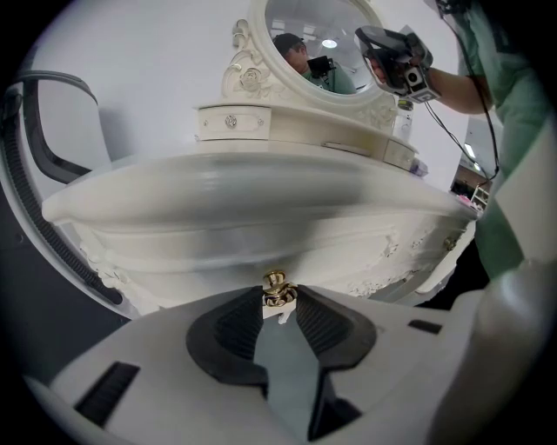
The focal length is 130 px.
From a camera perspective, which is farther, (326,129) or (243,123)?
(326,129)

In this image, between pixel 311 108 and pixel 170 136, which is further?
pixel 170 136

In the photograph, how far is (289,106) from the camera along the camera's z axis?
0.804 feet

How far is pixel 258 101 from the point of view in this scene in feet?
0.752

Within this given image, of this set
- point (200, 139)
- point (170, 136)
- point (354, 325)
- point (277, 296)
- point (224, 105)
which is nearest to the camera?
point (354, 325)

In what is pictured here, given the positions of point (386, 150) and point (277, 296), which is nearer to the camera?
point (277, 296)

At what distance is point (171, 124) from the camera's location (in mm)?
296

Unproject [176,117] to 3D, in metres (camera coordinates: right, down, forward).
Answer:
(-0.325, -0.335, 0.287)

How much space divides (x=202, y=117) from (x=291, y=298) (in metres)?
0.386

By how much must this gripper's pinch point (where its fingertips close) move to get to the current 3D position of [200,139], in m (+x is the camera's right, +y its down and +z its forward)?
(-0.199, -0.258, 0.154)

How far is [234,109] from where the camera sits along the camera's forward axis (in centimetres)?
23.3

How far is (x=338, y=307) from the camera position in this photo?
67mm

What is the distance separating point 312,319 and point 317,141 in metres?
0.458

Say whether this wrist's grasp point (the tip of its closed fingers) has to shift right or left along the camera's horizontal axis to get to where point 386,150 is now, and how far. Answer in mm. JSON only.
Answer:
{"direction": "right", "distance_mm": 357}

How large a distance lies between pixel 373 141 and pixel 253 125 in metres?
0.416

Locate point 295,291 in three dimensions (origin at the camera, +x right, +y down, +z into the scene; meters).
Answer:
(0.014, 0.058, 0.103)

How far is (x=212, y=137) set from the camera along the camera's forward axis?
26.3 cm

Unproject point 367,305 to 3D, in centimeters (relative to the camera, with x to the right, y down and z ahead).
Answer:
(5.4, 5.1, 6.3)

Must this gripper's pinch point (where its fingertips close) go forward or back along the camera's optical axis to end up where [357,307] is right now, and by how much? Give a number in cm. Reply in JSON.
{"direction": "back", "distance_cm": 4.6}

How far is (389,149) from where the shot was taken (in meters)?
0.329

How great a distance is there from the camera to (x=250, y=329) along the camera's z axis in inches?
3.25

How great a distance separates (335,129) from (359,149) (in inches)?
4.58

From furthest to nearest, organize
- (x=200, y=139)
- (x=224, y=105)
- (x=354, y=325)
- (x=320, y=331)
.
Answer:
(x=200, y=139), (x=224, y=105), (x=320, y=331), (x=354, y=325)

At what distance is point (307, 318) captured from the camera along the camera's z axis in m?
0.091

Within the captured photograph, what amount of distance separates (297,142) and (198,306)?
438 millimetres

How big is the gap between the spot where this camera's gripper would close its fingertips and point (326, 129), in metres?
0.448

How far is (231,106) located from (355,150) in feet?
1.344
